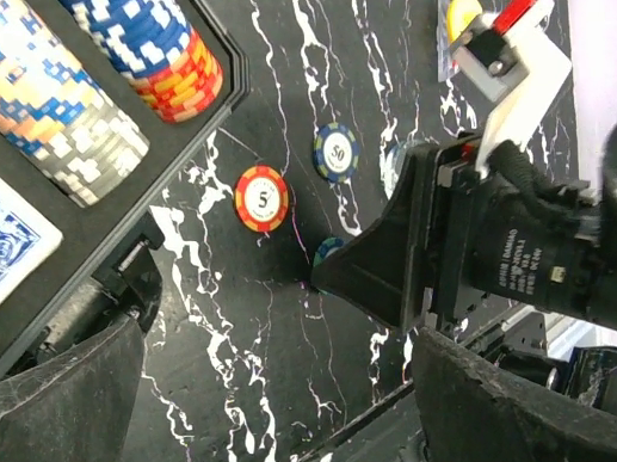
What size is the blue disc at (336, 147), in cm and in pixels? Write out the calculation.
Real size ~ 4.0 cm
Endpoints: (333, 182), (339, 124)
Apparent size = sqrt((339 - 333)**2 + (182 - 124)**2) = 58 px
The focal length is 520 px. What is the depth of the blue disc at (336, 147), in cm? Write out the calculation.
Distance = focal length * real size / apparent size = 520 * 4.0 / 58 = 35.9 cm
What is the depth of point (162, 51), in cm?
20.5
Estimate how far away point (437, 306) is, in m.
0.268
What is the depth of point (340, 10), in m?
0.349
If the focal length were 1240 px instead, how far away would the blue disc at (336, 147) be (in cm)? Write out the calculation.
Distance = focal length * real size / apparent size = 1240 * 4.0 / 58 = 85.5 cm
